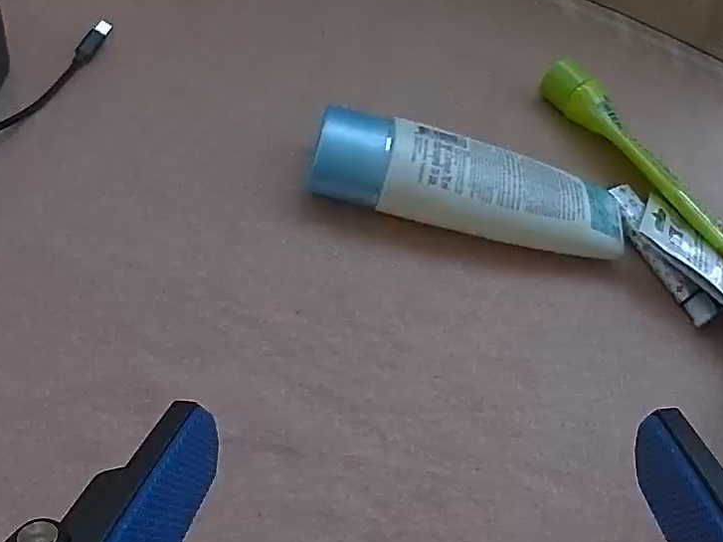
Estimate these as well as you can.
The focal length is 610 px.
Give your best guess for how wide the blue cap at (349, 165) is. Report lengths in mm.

Approximately 29mm

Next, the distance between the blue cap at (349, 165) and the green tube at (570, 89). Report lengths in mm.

Approximately 146mm

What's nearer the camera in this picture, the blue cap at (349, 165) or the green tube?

The blue cap

